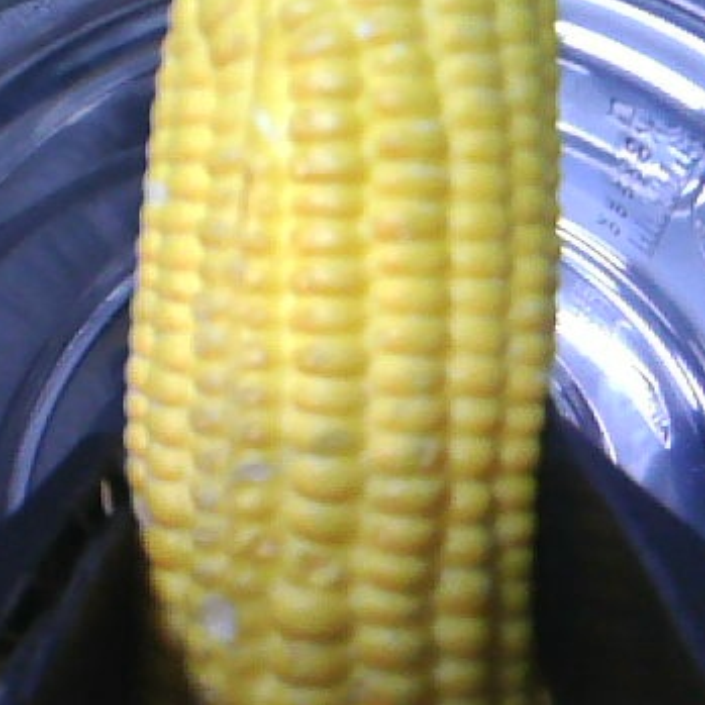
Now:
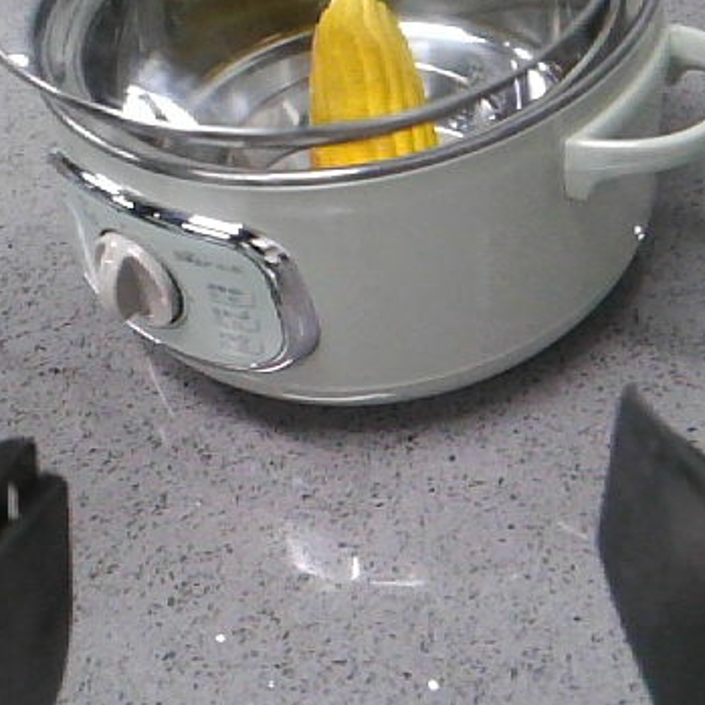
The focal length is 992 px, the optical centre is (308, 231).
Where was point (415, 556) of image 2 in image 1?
out of view
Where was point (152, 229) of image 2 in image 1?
out of view
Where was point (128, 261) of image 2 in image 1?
out of view
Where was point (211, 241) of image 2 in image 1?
out of view
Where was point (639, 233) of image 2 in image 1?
out of view
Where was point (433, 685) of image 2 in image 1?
out of view
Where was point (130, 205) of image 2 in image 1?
out of view
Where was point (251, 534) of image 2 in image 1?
out of view
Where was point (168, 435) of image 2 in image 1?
out of view
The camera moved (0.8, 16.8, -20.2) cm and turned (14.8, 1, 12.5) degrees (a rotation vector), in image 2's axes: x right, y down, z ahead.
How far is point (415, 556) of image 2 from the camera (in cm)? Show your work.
Match in image 1: out of view, so can't triangulate
Depth ≈ 35.3 cm
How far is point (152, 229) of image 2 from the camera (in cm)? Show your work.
Match in image 1: out of view, so can't triangulate
Depth ≈ 33.1 cm
